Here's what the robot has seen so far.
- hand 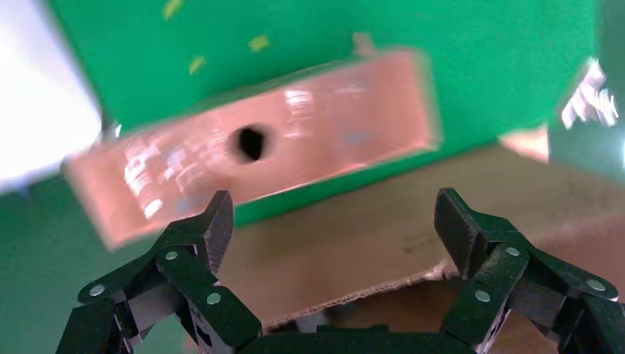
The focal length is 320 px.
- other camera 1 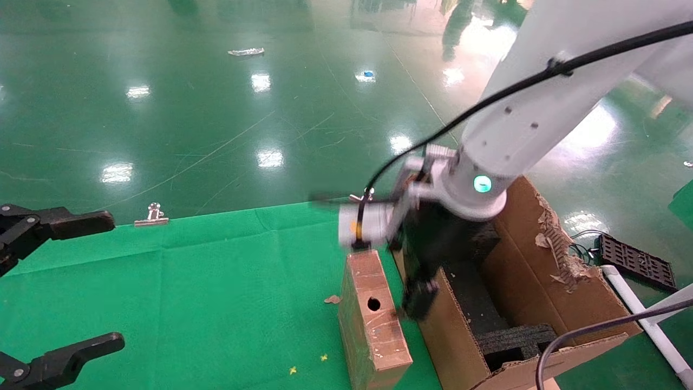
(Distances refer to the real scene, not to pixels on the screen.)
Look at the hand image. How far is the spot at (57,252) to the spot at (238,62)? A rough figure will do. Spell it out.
Thirty-seven centimetres
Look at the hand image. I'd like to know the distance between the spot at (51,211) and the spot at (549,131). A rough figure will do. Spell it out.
Sixty-seven centimetres
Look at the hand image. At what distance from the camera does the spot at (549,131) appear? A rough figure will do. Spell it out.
Forty-one centimetres
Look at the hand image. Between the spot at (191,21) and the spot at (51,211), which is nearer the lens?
The spot at (191,21)
